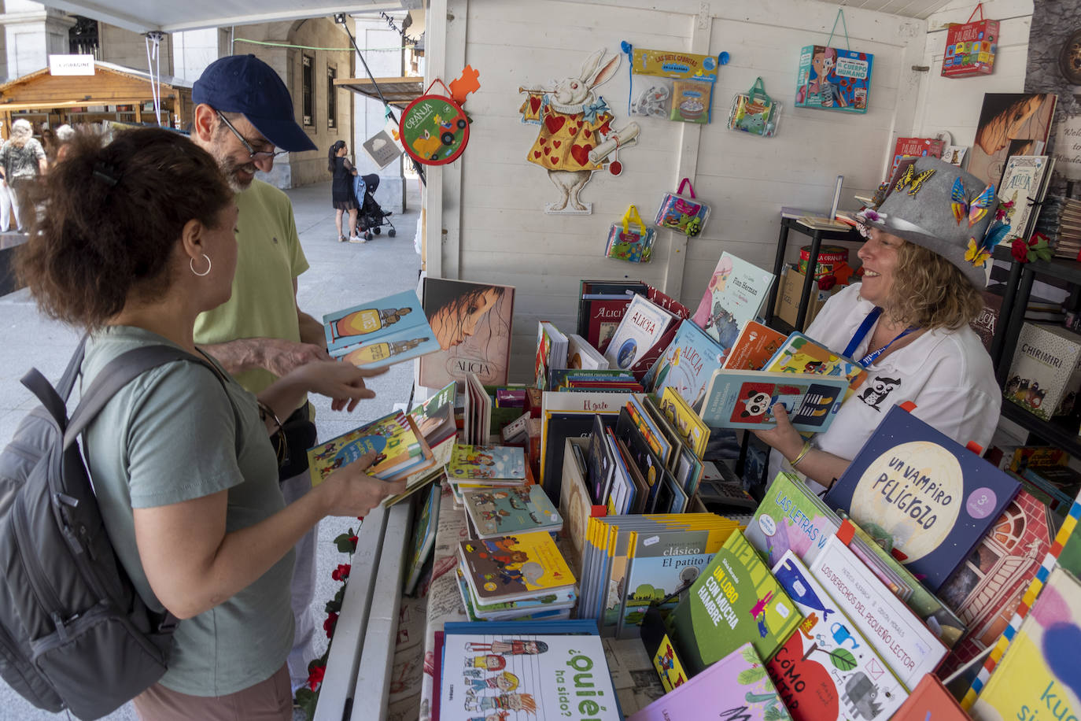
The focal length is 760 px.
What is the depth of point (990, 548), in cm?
87.7
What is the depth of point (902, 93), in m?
2.366
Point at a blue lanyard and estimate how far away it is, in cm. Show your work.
Location: (864, 334)
Edge pixels: (847, 356), (911, 327)
Size in the image = sqrt((911 - 847)^2 + (356 - 327)^2) = 70 px
Actual size: about 14.5 cm
Distance from the camera = focal length * actual size / size in the image = 760 * 14.5 / 70 = 157.4 cm
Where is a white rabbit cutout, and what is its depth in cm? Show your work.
Location: (574, 131)
Edge pixels: (563, 211), (587, 57)
Size in the image = sqrt((587 - 563)^2 + (211 - 57)^2) = 156 px
Actual size: about 44.9 cm
Distance from the camera = focal length * actual size / size in the image = 760 * 44.9 / 156 = 218.7 cm
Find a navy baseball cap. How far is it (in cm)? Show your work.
Location: (253, 98)
Edge pixels: (208, 65), (315, 146)
Size in the image = sqrt((315 - 208)^2 + (146 - 65)^2) = 134 px
Actual size: about 25.7 cm
Distance from the camera = focal length * actual size / size in the image = 760 * 25.7 / 134 = 145.8 cm
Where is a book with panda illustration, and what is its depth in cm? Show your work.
Location: (771, 391)
Edge pixels: (705, 400), (843, 398)
Size in the image = sqrt((843 - 705)^2 + (400 - 398)^2) = 138 px
Actual size: about 23.3 cm
Distance from the camera = focal length * actual size / size in the image = 760 * 23.3 / 138 = 128.3 cm
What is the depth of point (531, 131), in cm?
218.9
